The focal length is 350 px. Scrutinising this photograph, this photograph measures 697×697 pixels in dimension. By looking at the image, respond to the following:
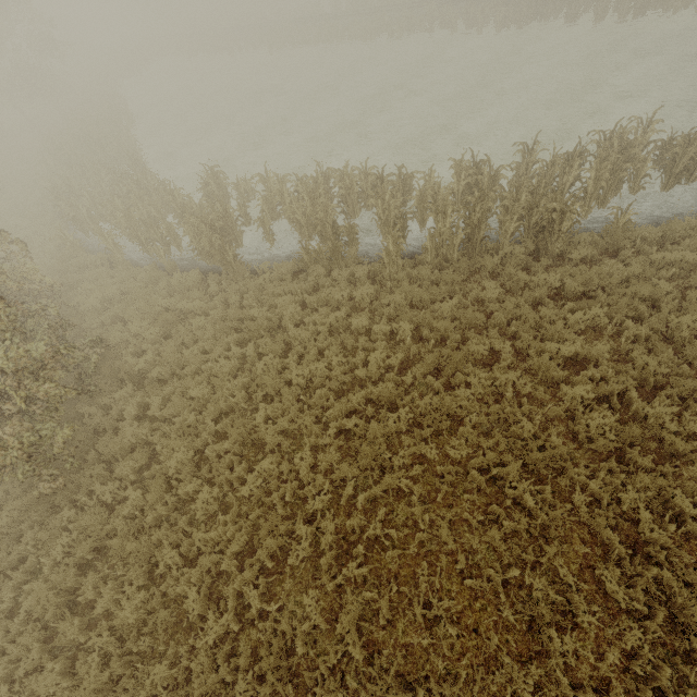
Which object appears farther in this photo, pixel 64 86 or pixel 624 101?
pixel 64 86

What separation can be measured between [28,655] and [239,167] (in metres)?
20.2

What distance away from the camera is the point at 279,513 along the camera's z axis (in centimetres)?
675

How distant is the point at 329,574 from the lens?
20.5ft

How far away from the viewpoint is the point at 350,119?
20438 mm

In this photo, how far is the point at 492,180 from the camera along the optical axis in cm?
1097

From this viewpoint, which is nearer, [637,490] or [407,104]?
[637,490]

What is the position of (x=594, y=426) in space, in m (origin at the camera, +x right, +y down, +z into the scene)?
(4.73, 1.50, 6.71)

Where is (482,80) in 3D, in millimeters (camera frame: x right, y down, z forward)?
(7809, -15587, 20234)

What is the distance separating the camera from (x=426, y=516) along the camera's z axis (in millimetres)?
6289

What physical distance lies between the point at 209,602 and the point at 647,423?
29.0 feet

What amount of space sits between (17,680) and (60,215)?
18.6 metres

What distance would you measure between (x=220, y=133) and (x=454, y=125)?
50.0 feet

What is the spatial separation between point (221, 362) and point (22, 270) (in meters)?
7.34

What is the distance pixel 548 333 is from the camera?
811cm

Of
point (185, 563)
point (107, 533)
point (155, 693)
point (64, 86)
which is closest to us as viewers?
point (155, 693)

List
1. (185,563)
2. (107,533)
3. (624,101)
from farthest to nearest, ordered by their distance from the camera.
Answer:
1. (624,101)
2. (107,533)
3. (185,563)

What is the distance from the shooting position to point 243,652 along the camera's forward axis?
559 cm

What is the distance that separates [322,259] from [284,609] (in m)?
8.82

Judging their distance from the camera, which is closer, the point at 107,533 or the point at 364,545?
the point at 364,545

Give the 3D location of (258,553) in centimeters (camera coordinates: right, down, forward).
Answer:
(-164, 375, 636)

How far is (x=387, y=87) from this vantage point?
22.5 m
